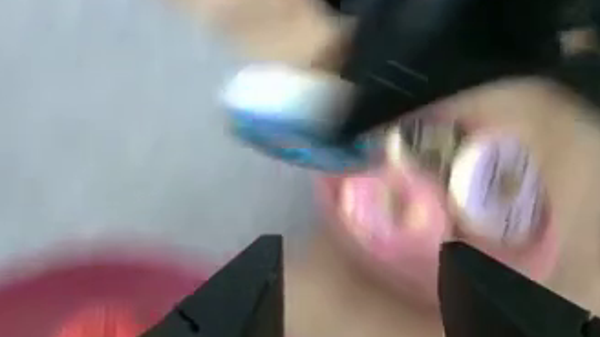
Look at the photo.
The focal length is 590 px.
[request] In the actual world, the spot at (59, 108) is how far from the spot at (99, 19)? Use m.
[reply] Around 0.116 meters.
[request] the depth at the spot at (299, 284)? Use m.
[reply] Around 0.403 meters.
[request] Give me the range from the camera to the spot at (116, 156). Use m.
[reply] Around 0.422 meters.
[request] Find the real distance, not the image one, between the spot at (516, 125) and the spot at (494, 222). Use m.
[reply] Around 0.191 meters.
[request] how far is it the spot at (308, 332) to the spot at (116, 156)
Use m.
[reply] Around 0.181 meters.
